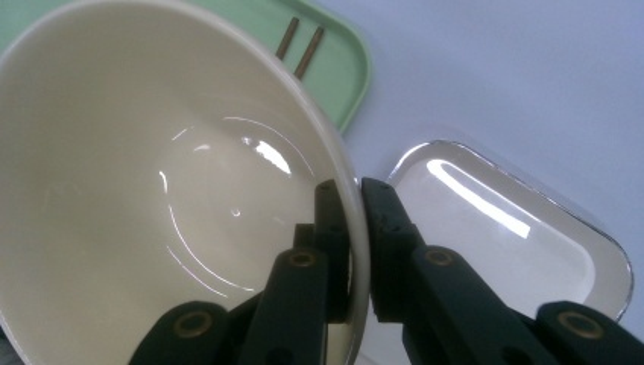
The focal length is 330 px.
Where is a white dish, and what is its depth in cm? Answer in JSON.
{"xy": [546, 260], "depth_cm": 21.1}
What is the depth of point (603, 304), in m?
0.21
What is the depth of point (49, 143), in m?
0.14
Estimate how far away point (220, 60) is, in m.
0.11
